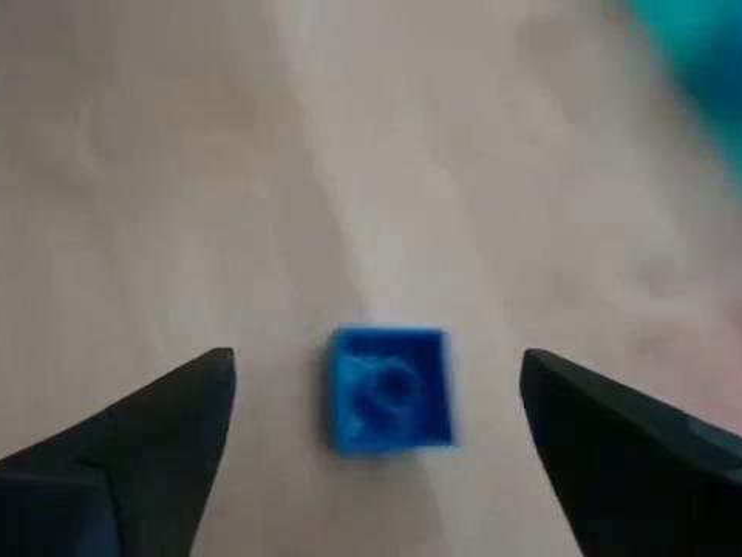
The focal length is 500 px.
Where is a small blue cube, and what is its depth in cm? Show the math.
Location: (391, 389)
Opposite edges: (388, 328), (388, 454)
Span in the image = 454 - 328 = 126 px
True span: about 3.2 cm
Distance from the camera = focal length * true span / span in the image = 500 * 3.2 / 126 = 12.7 cm
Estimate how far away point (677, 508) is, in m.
0.064
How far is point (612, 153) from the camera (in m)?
0.210
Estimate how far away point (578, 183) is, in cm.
20.0
